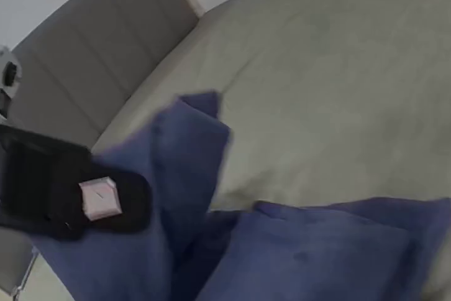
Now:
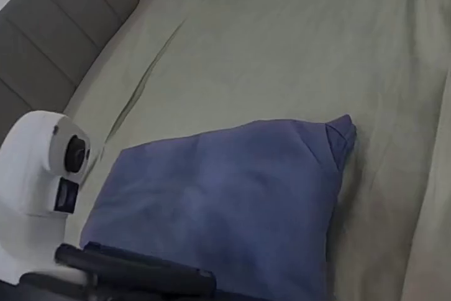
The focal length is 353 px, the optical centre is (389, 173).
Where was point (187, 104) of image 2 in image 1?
[268, 147]
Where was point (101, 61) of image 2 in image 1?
[160, 74]
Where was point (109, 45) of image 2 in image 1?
[169, 59]
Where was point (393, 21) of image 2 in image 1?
out of view
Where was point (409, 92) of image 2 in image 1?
out of view
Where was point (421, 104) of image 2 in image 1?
out of view
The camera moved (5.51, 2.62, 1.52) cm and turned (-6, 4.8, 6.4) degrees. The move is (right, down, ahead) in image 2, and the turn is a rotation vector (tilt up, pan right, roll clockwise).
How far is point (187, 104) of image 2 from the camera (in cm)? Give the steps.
In image 1: (268, 147)
Lens distortion: too large to triangulate
Depth ≈ 35.9 cm
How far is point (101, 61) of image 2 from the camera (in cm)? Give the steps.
In image 1: (160, 74)
Lens distortion: too large to triangulate
Depth ≈ 72.6 cm
